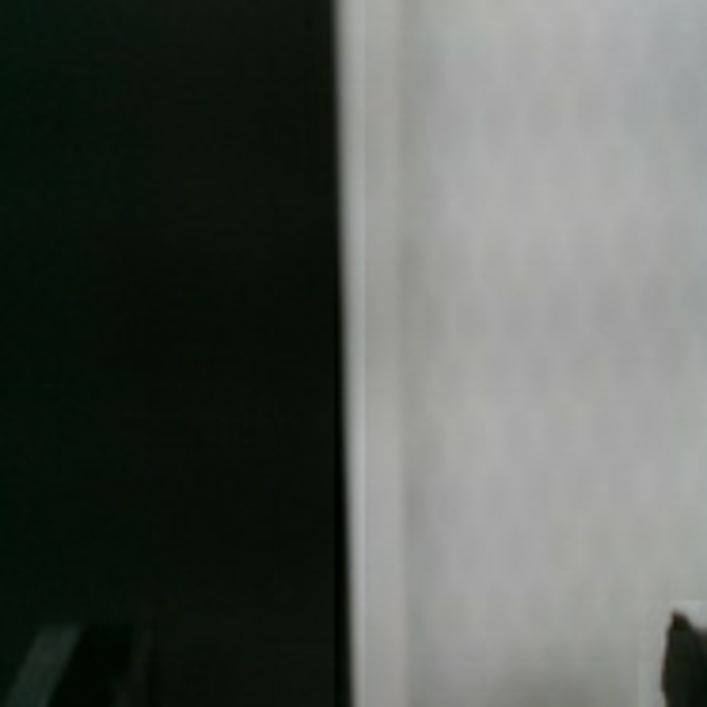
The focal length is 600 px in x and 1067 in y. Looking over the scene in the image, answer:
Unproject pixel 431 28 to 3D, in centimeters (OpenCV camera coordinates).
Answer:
(1.2, -2.7, 9.0)

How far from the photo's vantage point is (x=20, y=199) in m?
0.098

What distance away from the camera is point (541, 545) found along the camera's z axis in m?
0.100

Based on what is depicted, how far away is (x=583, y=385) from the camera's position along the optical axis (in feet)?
0.316

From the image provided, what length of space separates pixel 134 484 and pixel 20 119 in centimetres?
3.7

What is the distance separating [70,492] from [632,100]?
0.322 feet

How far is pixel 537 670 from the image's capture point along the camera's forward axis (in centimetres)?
10.3

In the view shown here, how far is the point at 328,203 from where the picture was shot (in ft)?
0.315

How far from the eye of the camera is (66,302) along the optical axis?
10.0 centimetres

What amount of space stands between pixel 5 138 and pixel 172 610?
0.051 metres

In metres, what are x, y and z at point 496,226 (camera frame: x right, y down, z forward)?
(0.022, -0.011, 0.093)

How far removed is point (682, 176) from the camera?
92mm

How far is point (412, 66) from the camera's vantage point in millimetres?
90

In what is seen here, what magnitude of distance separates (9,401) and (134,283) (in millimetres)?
25

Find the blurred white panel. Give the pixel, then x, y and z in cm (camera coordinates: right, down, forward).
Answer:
(568, 313), at (3.4, -0.4, 9.5)
